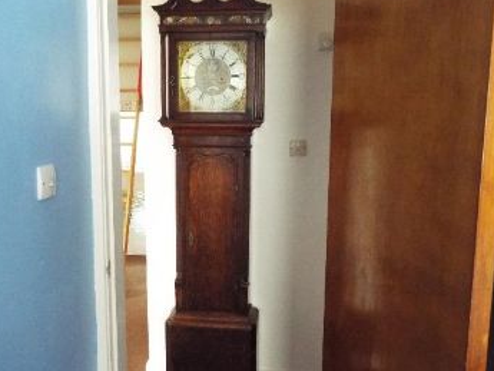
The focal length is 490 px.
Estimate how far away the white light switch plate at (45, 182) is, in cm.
107.8
